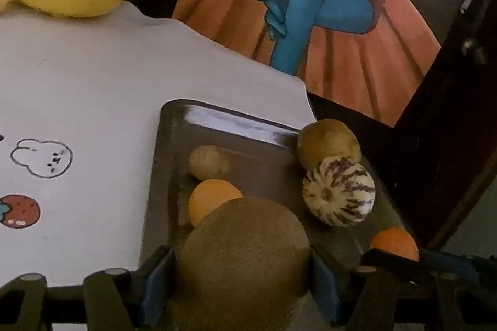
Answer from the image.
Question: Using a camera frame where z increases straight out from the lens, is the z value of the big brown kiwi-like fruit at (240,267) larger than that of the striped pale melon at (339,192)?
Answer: no

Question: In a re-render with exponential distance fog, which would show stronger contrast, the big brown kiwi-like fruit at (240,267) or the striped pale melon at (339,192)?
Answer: the big brown kiwi-like fruit

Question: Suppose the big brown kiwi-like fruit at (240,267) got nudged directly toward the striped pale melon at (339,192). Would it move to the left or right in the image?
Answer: right

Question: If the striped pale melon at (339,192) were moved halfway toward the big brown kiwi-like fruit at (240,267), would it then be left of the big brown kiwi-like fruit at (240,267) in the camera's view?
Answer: no

